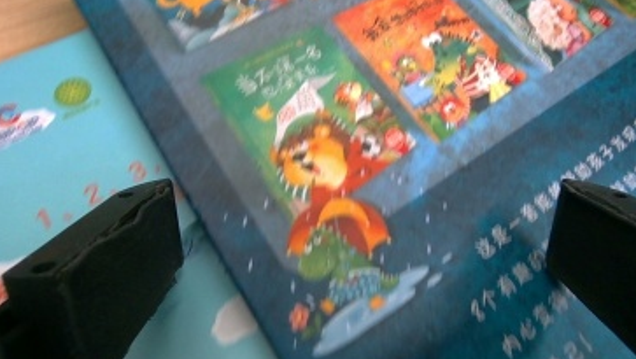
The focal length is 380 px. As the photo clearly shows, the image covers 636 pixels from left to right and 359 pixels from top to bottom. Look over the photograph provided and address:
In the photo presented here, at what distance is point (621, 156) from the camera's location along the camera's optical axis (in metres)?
0.097

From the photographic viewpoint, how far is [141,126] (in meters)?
0.119

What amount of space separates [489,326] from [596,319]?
2.4cm

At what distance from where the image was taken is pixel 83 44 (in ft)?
0.425

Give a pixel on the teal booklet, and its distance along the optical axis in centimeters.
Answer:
[34,179], 10.7 centimeters

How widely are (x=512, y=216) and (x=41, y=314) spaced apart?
0.093m

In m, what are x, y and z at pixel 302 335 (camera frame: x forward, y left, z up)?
(0.079, 0.003, -0.032)

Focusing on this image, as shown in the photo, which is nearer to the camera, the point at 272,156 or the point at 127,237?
the point at 127,237

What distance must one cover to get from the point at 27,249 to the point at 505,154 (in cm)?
12.5

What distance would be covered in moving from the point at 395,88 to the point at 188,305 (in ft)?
0.256

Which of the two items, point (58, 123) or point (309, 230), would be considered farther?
point (58, 123)

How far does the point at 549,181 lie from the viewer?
0.093 metres

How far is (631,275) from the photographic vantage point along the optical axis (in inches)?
2.56

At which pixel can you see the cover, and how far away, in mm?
(444, 225), 88 mm

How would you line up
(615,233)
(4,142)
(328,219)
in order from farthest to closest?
(4,142) > (328,219) > (615,233)

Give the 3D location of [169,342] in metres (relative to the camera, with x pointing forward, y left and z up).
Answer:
(0.095, 0.037, -0.040)

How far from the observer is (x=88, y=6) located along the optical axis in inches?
4.30

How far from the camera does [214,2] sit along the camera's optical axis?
0.110 m

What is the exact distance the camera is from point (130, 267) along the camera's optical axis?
68 mm
